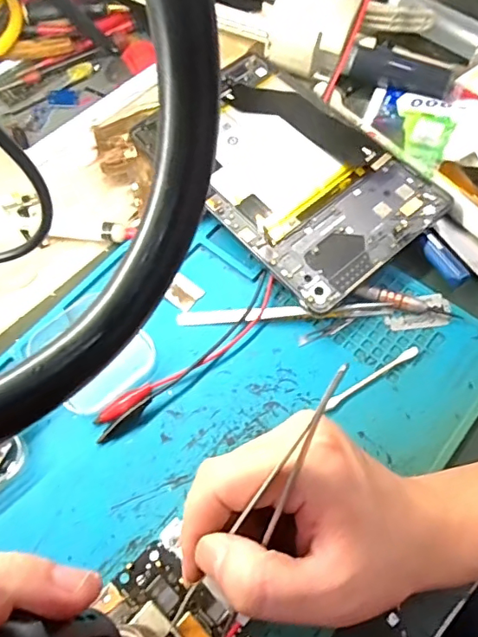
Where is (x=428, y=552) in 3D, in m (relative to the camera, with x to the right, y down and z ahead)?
(0.080, 0.098, 0.212)

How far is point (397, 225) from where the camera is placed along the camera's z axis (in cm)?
33.1

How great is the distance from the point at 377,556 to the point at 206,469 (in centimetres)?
7.4

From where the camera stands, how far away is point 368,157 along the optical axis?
346 millimetres

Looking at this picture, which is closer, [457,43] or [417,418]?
[417,418]

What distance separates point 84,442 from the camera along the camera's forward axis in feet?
0.976

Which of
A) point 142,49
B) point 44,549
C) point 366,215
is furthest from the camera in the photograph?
point 142,49

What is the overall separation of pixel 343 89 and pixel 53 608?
1.291 ft

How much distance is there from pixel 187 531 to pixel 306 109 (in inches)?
12.03

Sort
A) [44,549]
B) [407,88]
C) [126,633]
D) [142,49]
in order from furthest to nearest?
1. [142,49]
2. [407,88]
3. [44,549]
4. [126,633]

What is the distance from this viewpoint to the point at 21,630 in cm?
12.7

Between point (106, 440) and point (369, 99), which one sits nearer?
point (106, 440)

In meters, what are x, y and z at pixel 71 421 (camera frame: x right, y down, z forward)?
(-0.100, 0.062, 0.302)

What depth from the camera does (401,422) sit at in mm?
297

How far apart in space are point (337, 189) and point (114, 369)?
0.192 m

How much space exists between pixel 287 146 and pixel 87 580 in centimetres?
30.8

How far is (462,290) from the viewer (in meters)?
0.330

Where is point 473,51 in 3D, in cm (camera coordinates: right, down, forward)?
(19.0, -21.7, 40.9)

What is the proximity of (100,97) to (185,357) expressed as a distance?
0.807 ft

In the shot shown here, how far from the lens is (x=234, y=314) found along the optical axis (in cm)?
32.6

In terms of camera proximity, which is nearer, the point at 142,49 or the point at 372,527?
the point at 372,527

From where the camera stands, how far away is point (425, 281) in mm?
332

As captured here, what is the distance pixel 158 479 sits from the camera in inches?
11.40
